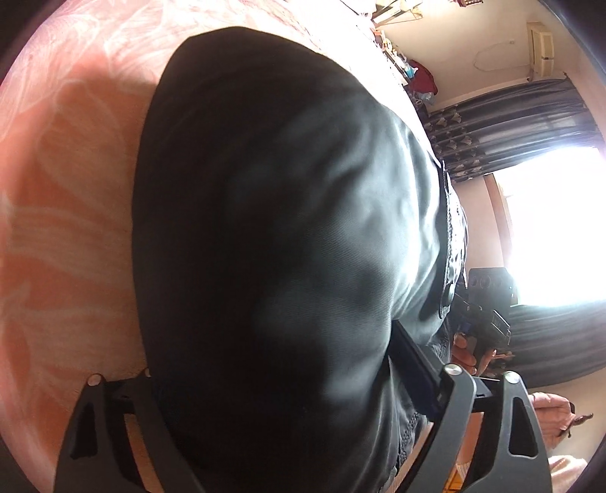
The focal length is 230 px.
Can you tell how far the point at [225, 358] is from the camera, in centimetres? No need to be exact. 7
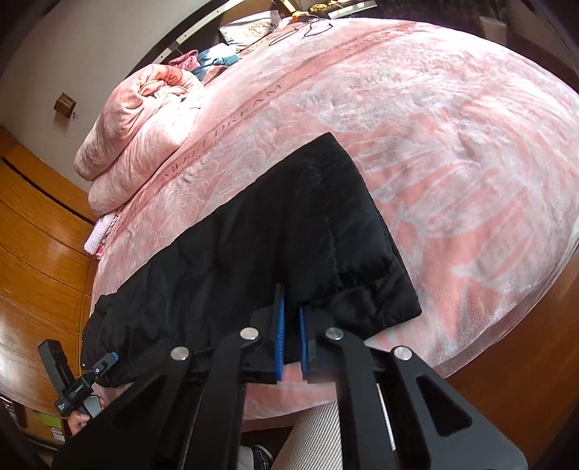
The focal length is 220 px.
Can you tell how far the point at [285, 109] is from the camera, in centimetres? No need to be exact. 36
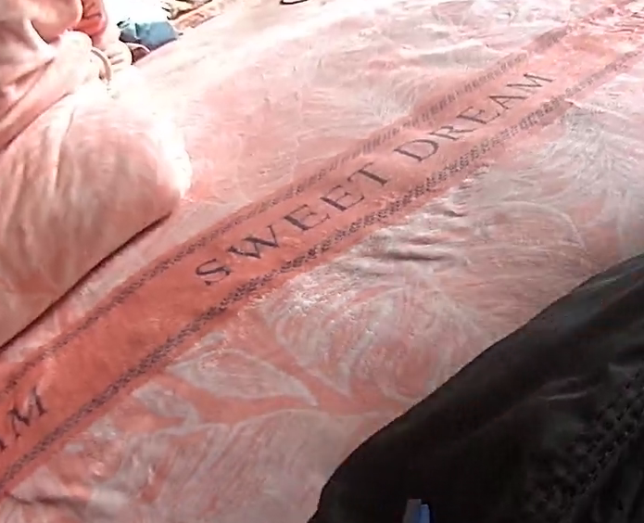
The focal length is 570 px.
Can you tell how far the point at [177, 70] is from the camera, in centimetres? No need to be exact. 103
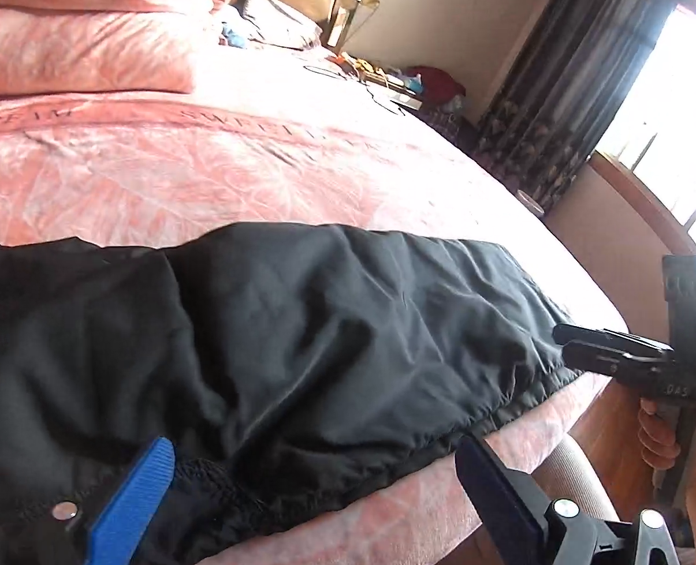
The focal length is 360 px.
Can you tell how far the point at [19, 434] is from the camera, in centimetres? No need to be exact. 9
